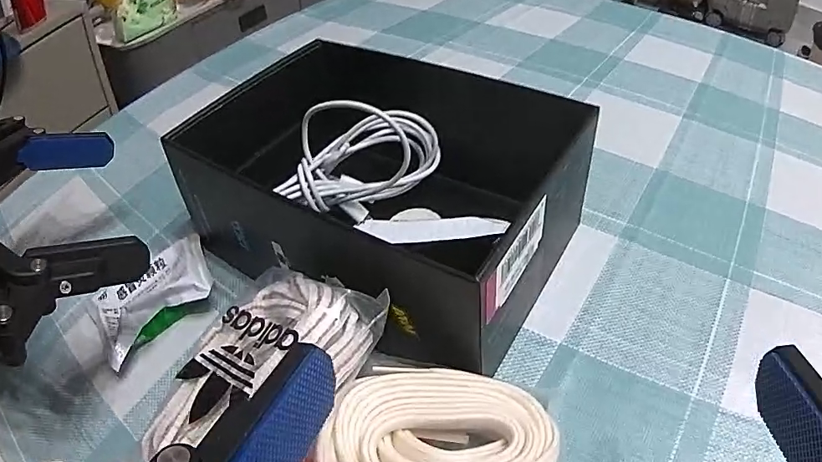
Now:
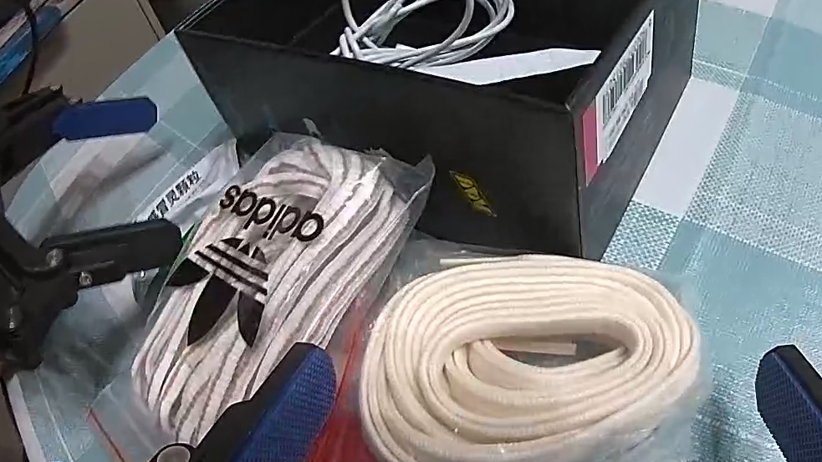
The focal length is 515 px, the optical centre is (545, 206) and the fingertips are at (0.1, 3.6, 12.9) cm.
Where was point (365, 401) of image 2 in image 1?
out of view
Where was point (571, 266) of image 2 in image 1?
[471, 380]
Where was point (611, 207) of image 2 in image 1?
[505, 332]
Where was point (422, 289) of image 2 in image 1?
[363, 389]
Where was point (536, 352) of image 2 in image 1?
[441, 440]
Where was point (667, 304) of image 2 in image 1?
[537, 412]
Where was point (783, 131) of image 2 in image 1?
[650, 274]
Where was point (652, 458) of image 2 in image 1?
out of view
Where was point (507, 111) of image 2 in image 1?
[433, 273]
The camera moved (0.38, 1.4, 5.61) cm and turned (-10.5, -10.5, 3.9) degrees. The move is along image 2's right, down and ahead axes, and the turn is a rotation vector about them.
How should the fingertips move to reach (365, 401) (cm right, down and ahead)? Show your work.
Same point in image 1: out of view, so can't triangulate
Estimated depth ~ 11.3 cm
Right of the camera ~ -4.4 cm
Down from the camera ~ 4.7 cm
From the fingertips = (right, down, depth) - fingertips = (-4.4, 4.7, 11.3) - (0.1, 3.6, 12.9) = (-4.5, 1.1, -1.6) cm
Between the fingers? maybe
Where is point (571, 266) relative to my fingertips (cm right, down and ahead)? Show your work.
Same point in image 1: (471, 380)
Lens distortion: too large to triangulate
Estimated depth ~ 14.0 cm
Right of the camera = (x - centre x) * depth / focal length = (571 - 545) * 14.0 / 515 = 0.7 cm
Down from the camera = (y - centre y) * depth / focal length = (266 - 206) * 14.0 / 515 = 1.6 cm
From the fingertips = (right, down, depth) - fingertips = (0.7, 1.6, 14.0) - (0.1, 3.6, 12.9) = (0.6, -2.0, 1.1) cm
Between the fingers? no
